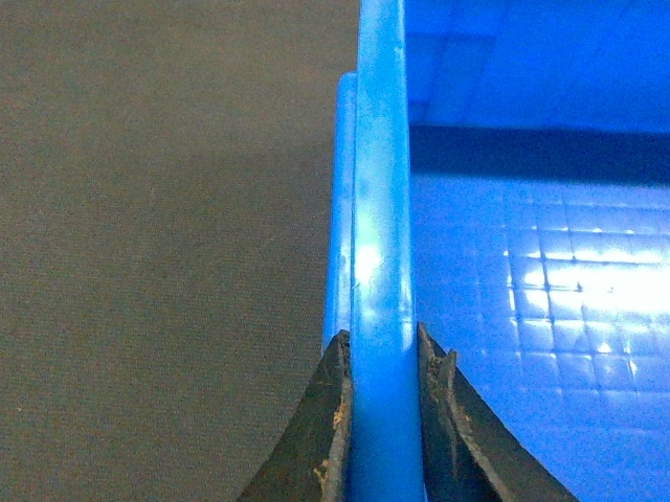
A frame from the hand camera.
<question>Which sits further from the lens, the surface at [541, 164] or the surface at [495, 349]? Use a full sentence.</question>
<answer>When the surface at [495, 349] and the surface at [541, 164] are compared by camera distance, the farther is the surface at [541, 164].</answer>
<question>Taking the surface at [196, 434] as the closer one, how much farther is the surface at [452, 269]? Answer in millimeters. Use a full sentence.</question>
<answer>Relative to the camera, the surface at [452, 269] is deeper than the surface at [196, 434] by 38 mm.</answer>
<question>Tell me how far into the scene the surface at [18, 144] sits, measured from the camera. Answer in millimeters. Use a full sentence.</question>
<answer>Looking through the camera, the surface at [18, 144] is about 315 mm away.</answer>
